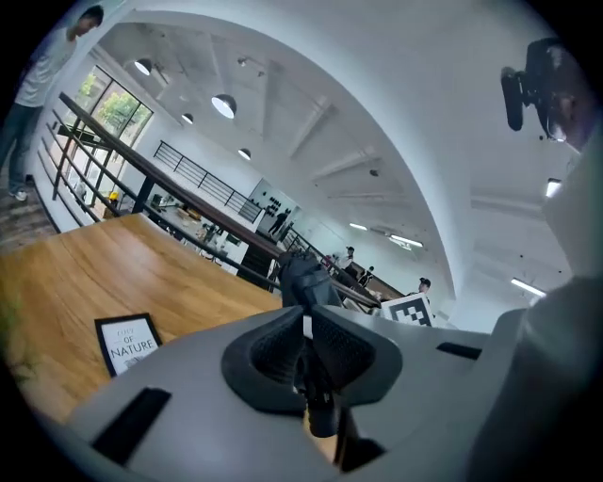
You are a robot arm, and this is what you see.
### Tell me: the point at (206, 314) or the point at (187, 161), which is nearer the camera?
The point at (206, 314)

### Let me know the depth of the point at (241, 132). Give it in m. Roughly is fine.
4.8 meters

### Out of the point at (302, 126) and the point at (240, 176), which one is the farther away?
The point at (240, 176)

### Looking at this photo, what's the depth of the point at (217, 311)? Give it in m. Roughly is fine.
0.4 meters

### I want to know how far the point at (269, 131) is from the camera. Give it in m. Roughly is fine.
4.4 meters

